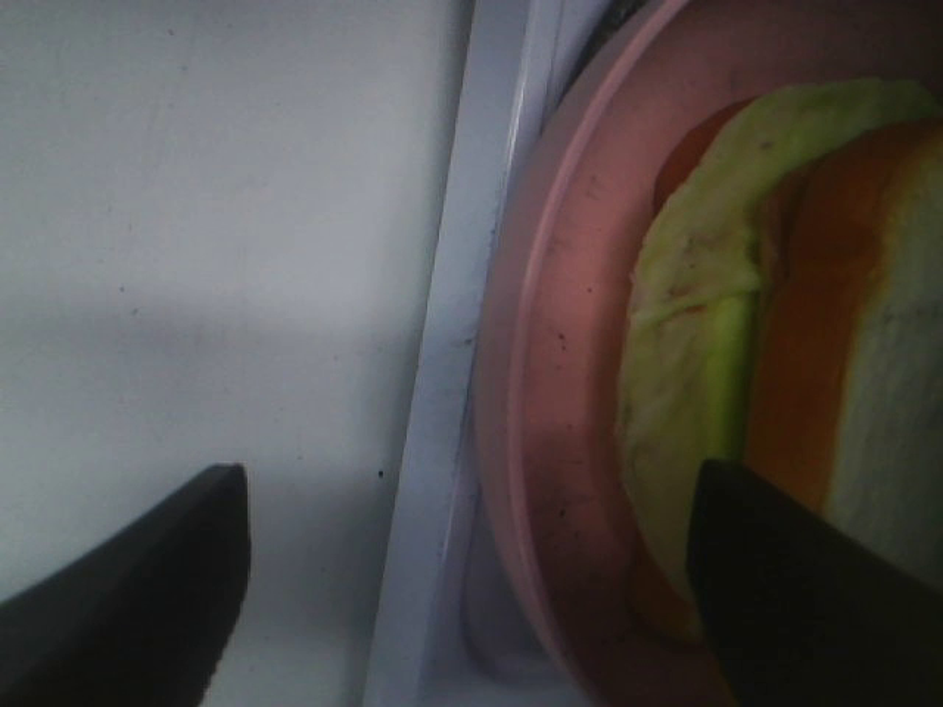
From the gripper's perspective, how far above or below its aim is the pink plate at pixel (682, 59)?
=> up: 6.8 cm
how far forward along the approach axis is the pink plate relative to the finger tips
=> 8.2 cm
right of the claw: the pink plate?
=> yes
